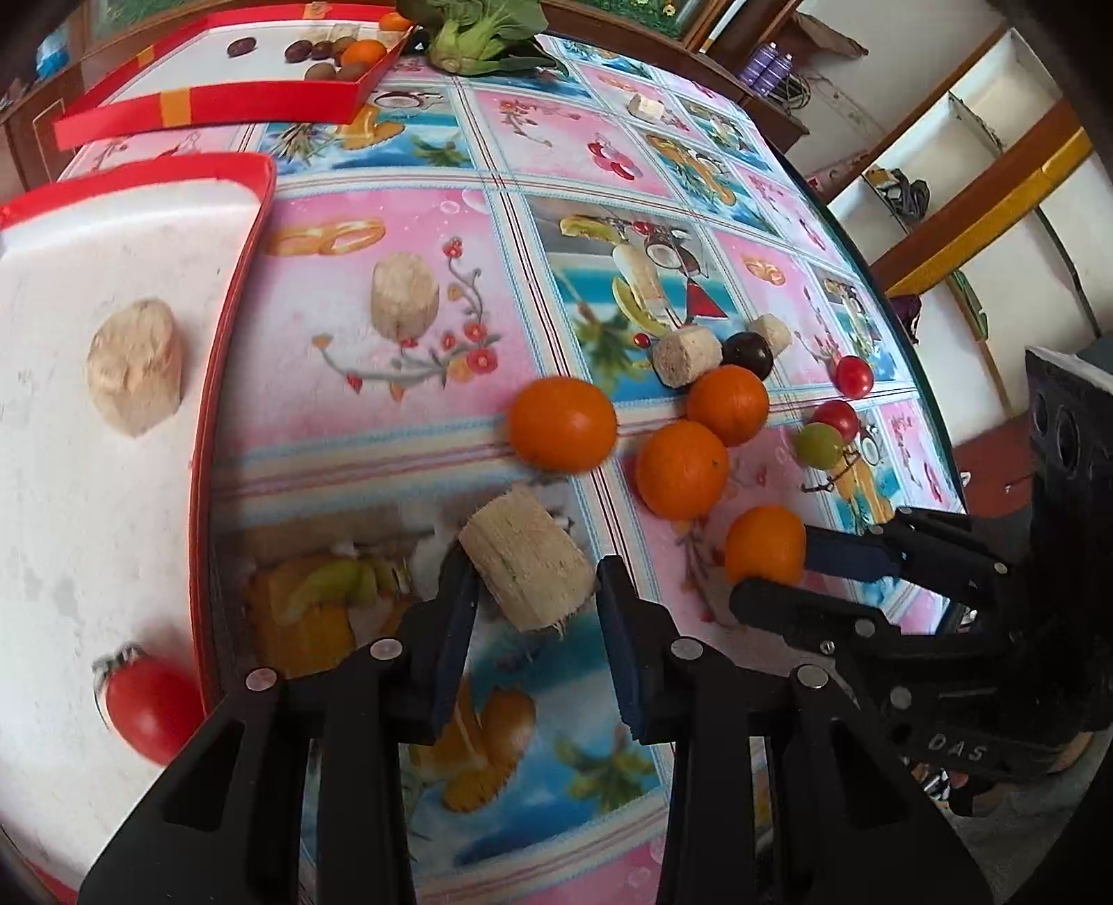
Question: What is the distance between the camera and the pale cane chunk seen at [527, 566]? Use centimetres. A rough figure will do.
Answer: 11 cm.

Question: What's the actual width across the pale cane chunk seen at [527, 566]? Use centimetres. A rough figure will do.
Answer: 3 cm.

